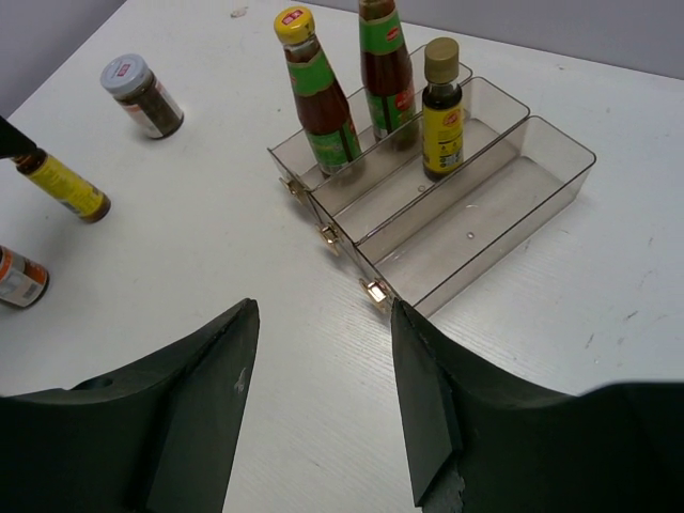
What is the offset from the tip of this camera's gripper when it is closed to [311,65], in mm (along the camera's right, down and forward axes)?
(-20, -187, 210)

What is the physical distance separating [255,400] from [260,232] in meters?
0.189

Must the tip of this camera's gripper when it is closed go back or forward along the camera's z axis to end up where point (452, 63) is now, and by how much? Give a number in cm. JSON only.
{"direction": "forward", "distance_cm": 19.1}

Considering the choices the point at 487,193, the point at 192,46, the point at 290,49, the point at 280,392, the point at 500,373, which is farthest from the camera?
the point at 192,46

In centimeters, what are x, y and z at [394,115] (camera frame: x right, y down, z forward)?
(5.6, -15.7, 44.6)

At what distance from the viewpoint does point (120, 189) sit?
22.42 inches

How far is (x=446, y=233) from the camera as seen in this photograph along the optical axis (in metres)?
0.439

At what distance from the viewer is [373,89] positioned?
1.381 ft

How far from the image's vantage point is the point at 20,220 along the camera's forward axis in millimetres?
586

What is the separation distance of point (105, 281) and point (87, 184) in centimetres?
13.1

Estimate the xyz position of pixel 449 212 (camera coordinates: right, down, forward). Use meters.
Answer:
(0.115, -0.055, 0.450)

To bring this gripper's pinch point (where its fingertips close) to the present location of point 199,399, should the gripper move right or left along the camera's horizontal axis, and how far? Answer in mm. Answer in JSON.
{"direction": "left", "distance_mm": 24}

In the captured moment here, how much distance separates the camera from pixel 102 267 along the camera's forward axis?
517mm

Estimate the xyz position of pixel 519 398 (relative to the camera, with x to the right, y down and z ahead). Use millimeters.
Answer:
(28, 21, 66)

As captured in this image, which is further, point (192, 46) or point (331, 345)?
point (192, 46)

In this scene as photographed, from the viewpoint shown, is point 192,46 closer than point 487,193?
No

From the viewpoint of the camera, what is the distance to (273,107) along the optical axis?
0.576 m

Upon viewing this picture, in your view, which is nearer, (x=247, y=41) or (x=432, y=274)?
(x=432, y=274)

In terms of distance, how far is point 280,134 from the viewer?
551 millimetres

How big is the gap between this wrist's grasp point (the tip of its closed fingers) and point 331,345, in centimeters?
27.2

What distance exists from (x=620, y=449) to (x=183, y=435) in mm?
71

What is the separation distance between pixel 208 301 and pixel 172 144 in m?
0.259

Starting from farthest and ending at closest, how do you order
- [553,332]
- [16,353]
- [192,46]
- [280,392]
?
[192,46], [16,353], [280,392], [553,332]

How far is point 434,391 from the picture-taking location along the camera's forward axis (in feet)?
0.274

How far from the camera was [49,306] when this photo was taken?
0.509 metres

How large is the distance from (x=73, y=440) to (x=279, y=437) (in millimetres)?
365

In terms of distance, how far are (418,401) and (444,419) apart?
0.97 inches
